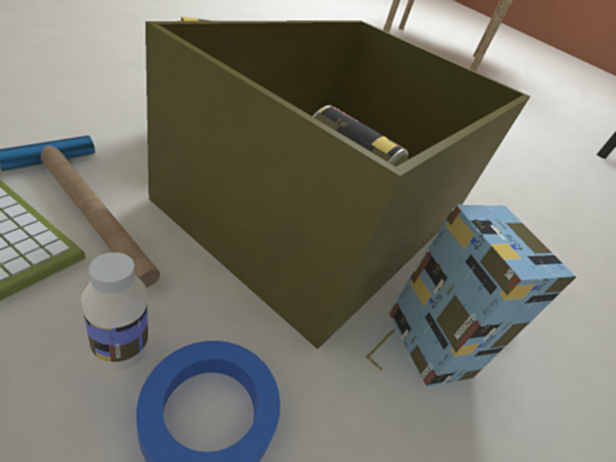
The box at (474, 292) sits 34.1 centimeters from the camera.
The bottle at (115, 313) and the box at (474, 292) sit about 29.7 centimeters from each other.
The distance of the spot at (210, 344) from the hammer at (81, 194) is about 25.2 centimeters.
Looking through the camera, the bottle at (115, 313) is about 29.1 centimeters away.
